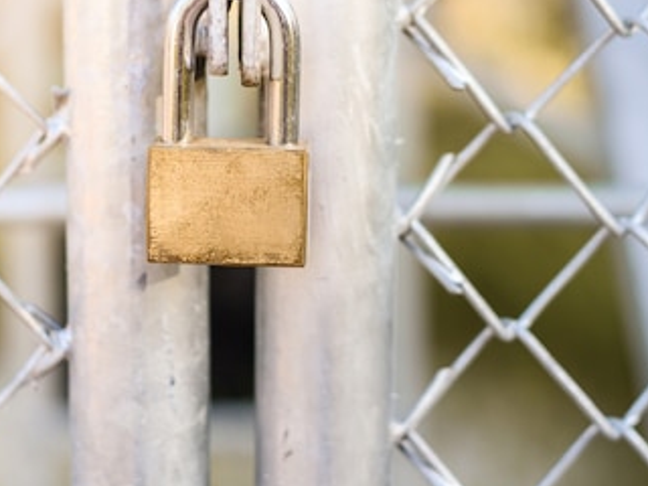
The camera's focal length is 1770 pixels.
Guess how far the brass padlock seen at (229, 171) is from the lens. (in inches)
Estimated at 20.0 in.
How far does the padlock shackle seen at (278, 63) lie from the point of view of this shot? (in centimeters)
About 50.6 cm.
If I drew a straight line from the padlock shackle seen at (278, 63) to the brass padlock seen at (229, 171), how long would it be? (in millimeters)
34 mm or so.
